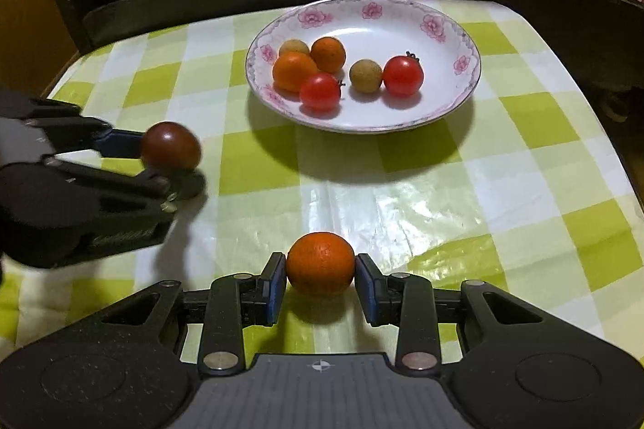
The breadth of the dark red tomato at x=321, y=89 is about 28 millimetres.
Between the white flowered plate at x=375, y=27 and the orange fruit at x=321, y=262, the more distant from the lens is the white flowered plate.
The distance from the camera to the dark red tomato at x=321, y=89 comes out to 223 millimetres.
